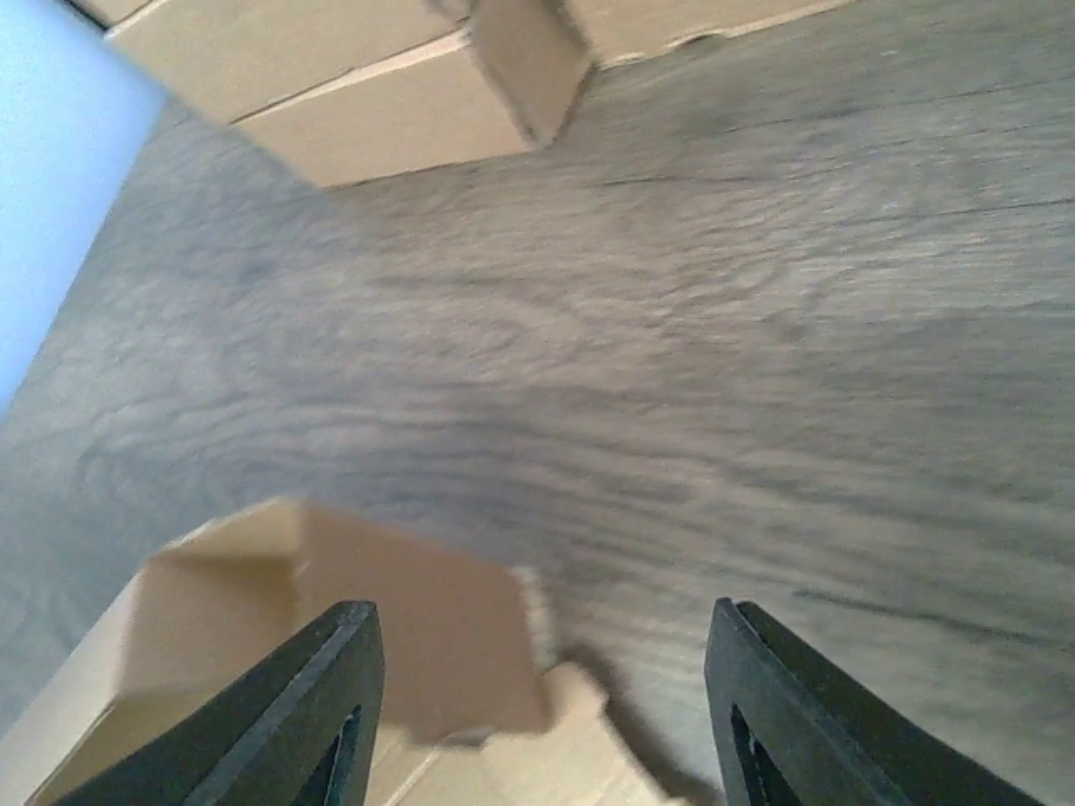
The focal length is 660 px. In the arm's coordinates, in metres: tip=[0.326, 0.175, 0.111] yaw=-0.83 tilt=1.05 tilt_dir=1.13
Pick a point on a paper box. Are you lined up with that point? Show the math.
Paper box: at (225, 591)
Where the gripper would land, going straight down: (752, 689)
Error right in the image ≈ -0.104 m
Error up in the image ≈ 0.020 m
Image right, in the arm's axes = (cos(yaw), sin(yaw)) = (cos(-0.83), sin(-0.83)) = (0.675, -0.738)
Image up, in the arm's axes = (-sin(yaw), cos(yaw)) = (0.738, 0.675)
Move = error right × image right + error up × image up = -0.104 × (0.675, -0.738) + 0.020 × (0.738, 0.675) = (-0.055, 0.090) m
Target = tip + move = (0.326, 0.175) + (-0.055, 0.090) = (0.271, 0.265) m
Length of the move = √((-0.055)² + 0.090²) = 0.105 m
Lined up (within 0.02 m)? 0.105 ≥ 0.02, so no
